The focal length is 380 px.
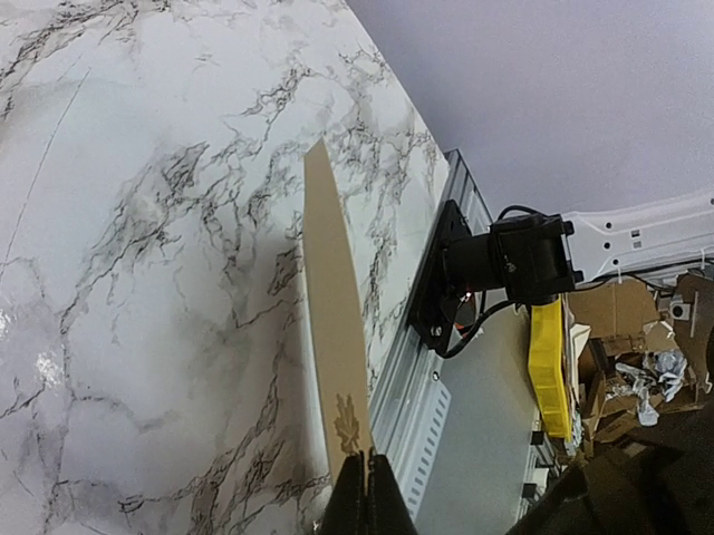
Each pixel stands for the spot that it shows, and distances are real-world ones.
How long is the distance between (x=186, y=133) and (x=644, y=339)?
3076 millimetres

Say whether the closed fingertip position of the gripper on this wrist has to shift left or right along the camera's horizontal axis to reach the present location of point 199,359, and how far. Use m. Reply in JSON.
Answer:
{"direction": "left", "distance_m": 0.088}

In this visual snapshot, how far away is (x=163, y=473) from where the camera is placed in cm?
15.2

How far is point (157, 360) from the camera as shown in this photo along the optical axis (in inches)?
6.48

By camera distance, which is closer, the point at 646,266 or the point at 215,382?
the point at 215,382

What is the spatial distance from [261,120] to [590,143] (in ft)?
1.547

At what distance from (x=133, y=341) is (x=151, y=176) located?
87 mm

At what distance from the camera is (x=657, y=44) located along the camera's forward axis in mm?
317

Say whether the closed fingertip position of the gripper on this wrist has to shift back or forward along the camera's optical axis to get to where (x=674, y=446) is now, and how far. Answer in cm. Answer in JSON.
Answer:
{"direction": "back", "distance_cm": 4.0}

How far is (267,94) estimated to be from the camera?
0.250 meters

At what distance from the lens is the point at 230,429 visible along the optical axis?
18.8 cm

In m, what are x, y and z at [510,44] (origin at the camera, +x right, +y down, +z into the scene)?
(0.184, -0.291, 0.390)

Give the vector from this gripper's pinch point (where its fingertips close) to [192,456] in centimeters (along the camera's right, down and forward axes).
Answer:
(-9.0, 4.1, 7.4)

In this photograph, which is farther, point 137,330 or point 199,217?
point 199,217

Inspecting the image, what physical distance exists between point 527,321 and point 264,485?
619 millimetres

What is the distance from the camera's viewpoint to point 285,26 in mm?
277

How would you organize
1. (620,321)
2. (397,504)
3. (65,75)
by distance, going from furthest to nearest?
(620,321)
(65,75)
(397,504)

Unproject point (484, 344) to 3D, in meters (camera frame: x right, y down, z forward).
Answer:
(0.165, 0.095, 0.493)

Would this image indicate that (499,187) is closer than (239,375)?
No

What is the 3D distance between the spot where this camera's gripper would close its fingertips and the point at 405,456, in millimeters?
250

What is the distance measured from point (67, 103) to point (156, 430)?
0.566ft

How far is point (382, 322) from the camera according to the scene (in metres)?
0.314

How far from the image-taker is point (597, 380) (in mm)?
2538

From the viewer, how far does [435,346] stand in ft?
1.214

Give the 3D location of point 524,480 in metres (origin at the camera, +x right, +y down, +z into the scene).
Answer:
(0.299, 0.383, 0.588)

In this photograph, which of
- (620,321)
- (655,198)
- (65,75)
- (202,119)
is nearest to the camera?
(65,75)

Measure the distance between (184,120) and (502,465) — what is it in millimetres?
586
